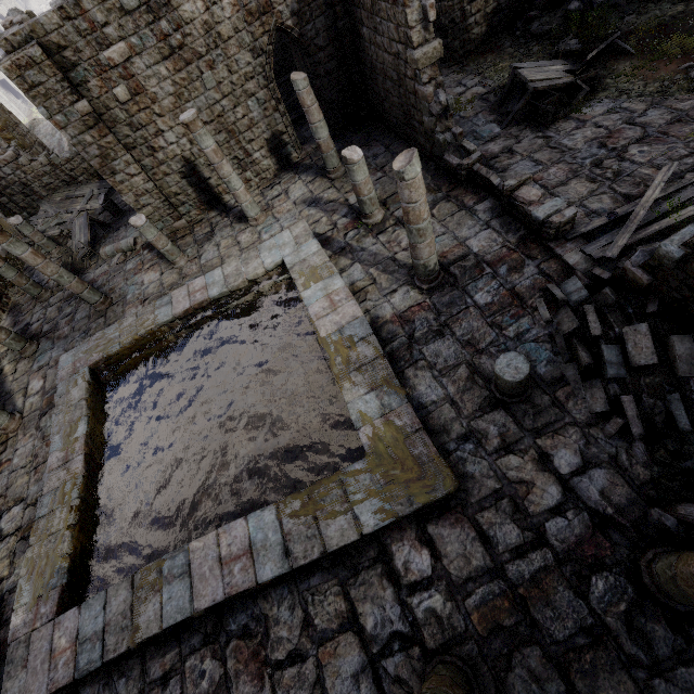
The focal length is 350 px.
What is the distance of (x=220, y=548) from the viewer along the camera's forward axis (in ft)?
22.3

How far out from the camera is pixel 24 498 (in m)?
9.93

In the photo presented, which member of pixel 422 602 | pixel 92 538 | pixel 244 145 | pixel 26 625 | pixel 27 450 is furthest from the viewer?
pixel 244 145

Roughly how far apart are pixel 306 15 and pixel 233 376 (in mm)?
12407

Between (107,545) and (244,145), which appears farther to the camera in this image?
(244,145)

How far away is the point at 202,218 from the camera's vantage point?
1505 cm

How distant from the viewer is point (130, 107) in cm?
1183

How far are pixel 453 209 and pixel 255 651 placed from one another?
1115cm

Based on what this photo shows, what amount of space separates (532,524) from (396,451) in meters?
2.50

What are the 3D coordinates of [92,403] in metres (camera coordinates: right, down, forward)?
(-7.97, 1.78, 10.88)

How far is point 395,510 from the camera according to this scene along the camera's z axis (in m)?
6.15

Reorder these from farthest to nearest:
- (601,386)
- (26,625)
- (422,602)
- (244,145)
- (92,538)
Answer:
(244,145), (92,538), (26,625), (601,386), (422,602)

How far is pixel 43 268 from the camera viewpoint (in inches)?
460

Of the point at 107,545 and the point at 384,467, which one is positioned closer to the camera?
the point at 384,467

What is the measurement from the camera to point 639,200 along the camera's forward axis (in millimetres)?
8070

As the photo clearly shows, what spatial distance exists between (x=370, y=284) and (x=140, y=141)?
10.4 meters

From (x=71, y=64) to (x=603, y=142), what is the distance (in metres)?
15.8

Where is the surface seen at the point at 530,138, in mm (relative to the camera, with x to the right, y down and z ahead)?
(5644, -6410, 10656)

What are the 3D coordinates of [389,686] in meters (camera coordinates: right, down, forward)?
(0.65, 5.14, 5.25)

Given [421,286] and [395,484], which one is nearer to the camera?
[395,484]

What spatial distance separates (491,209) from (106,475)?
12952 millimetres

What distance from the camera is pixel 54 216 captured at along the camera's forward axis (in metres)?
19.6

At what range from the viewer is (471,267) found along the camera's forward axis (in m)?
8.75
